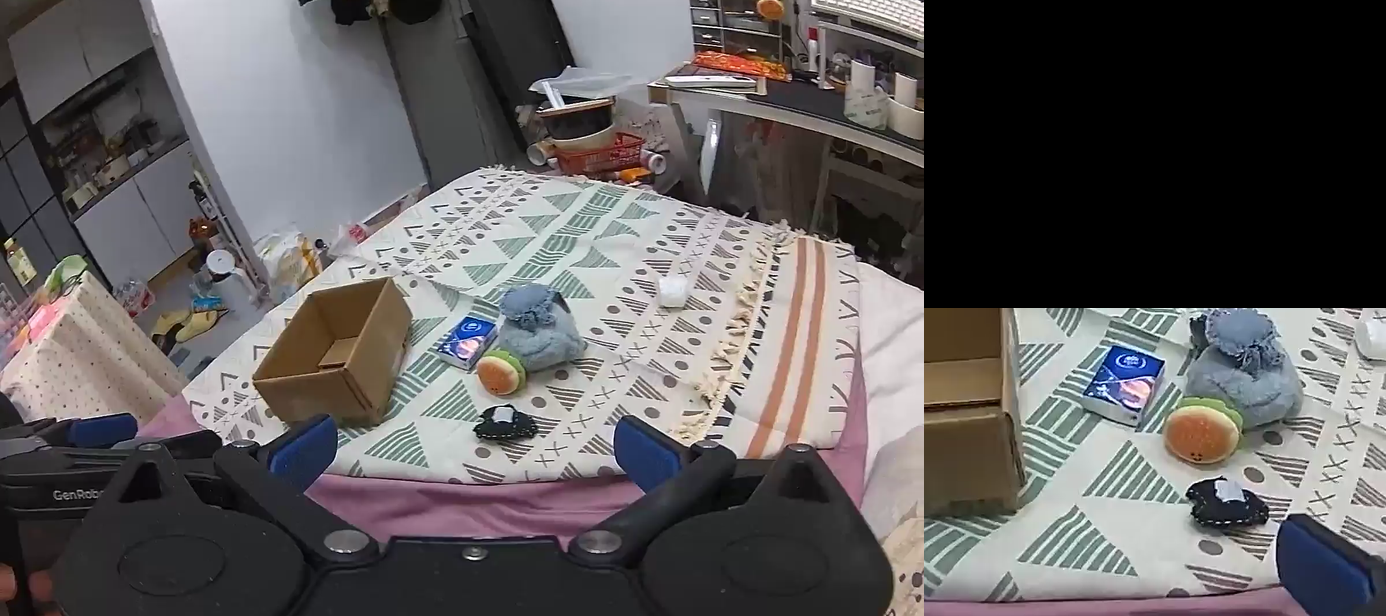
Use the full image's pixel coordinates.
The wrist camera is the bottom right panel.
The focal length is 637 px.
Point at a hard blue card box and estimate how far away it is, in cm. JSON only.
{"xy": [1125, 384], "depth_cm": 55.3}
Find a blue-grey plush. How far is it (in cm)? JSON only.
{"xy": [1243, 373], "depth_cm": 51.1}
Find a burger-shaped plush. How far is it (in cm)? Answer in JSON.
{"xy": [1202, 435], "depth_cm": 49.7}
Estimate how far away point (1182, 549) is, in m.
0.443
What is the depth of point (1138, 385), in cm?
55.5
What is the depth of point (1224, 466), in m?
0.517
